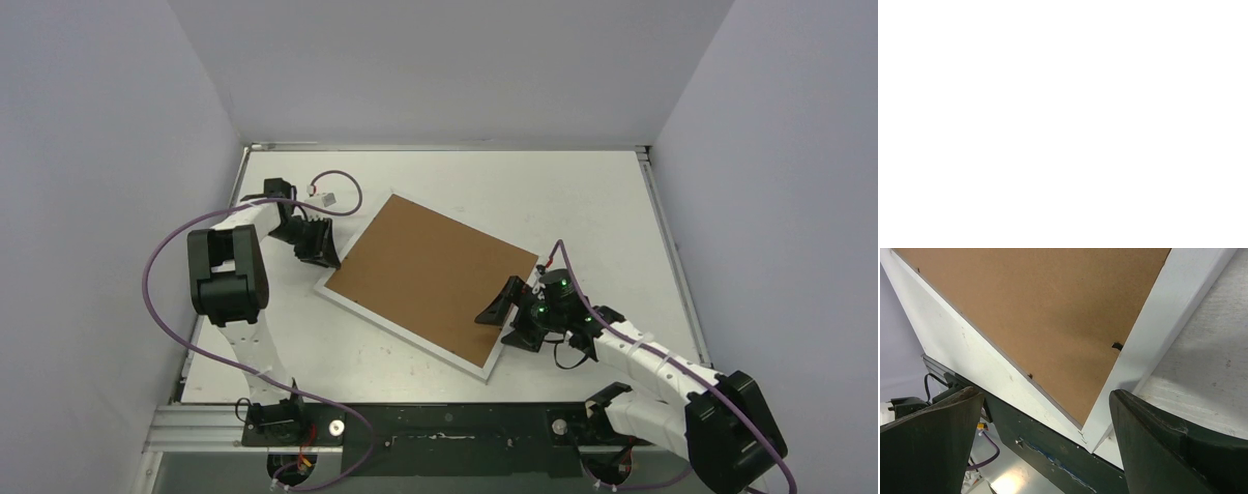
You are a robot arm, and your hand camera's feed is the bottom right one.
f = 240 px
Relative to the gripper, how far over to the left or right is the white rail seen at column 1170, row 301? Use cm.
Should be 5.7 centimetres right.

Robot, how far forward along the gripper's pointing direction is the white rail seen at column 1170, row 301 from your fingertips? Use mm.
7 millimetres.

